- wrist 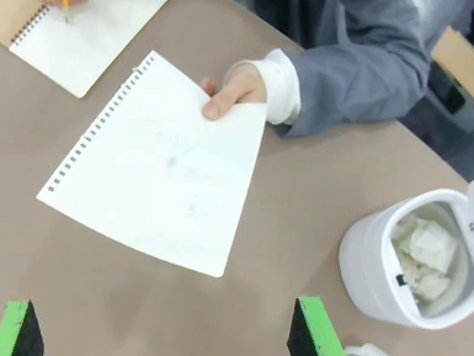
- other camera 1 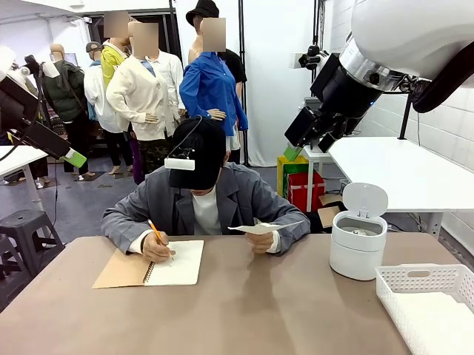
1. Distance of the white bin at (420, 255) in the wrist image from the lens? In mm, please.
471 mm
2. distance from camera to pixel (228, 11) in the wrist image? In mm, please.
601 mm
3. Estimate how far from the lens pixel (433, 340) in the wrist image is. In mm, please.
527 mm
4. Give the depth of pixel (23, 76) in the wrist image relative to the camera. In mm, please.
553 mm
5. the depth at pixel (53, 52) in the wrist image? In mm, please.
563 mm
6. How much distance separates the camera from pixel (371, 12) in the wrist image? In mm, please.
539 mm
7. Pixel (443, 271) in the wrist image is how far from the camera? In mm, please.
469 mm
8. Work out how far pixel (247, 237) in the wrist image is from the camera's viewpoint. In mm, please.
533 mm
